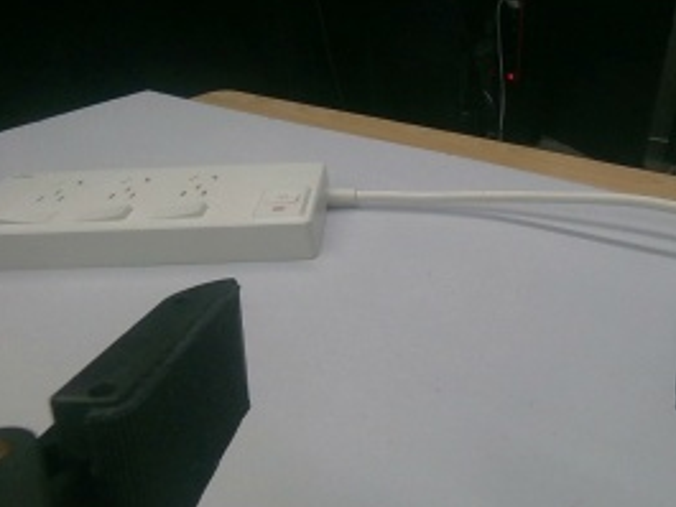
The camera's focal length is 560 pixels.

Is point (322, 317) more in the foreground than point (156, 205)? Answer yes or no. Yes.
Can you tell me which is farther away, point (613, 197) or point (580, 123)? Point (580, 123).
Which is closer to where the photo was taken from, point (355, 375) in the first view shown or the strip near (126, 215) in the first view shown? Point (355, 375) in the first view shown.
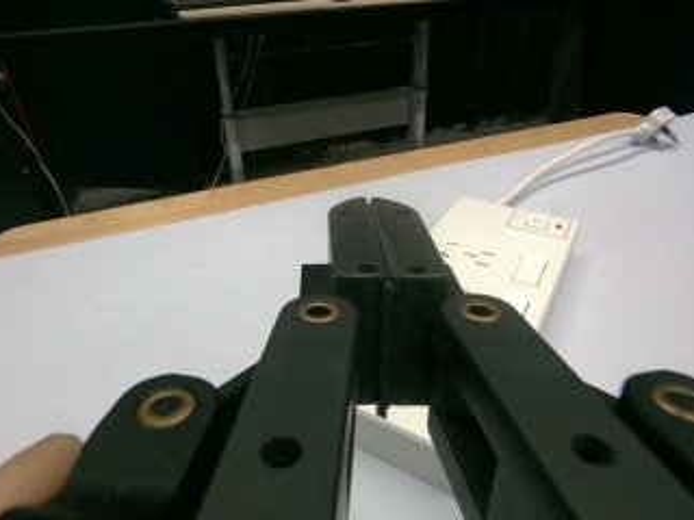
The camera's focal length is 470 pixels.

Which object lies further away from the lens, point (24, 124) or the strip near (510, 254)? Point (24, 124).
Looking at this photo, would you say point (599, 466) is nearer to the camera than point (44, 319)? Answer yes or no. Yes.
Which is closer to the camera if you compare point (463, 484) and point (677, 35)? Point (463, 484).
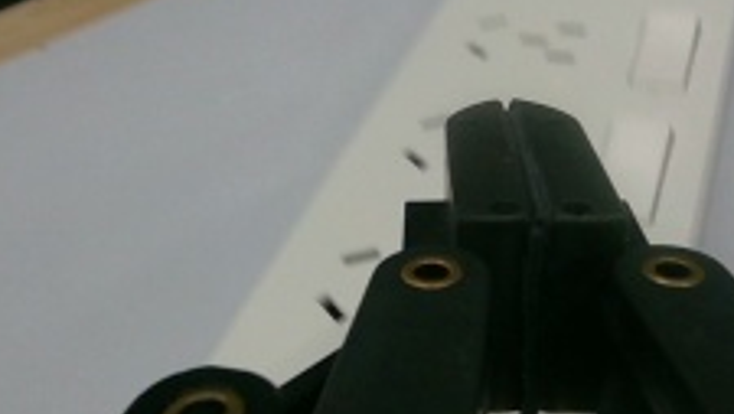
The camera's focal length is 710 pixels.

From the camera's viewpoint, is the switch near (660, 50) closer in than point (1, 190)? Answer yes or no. Yes.
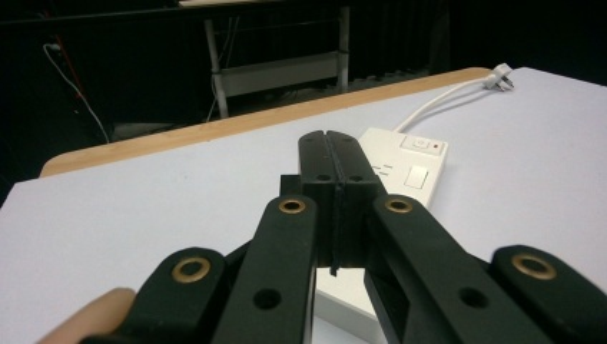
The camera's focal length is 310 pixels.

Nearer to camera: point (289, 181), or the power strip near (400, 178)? Point (289, 181).
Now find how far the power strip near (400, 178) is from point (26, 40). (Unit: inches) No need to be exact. Approx. 56 in.
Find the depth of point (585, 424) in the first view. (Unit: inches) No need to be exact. Approx. 8 in.
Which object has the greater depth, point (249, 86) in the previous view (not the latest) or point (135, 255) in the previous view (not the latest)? Point (249, 86) in the previous view (not the latest).
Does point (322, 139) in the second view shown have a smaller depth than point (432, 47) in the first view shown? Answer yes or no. No.
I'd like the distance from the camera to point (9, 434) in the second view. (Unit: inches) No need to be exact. Approx. 9 in.
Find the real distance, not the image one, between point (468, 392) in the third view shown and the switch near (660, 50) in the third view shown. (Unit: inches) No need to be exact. Approx. 6 in.
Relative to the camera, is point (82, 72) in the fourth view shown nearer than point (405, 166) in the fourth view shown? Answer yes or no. No.
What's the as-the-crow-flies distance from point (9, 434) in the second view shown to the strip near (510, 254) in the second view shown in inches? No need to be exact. Approx. 11 in.
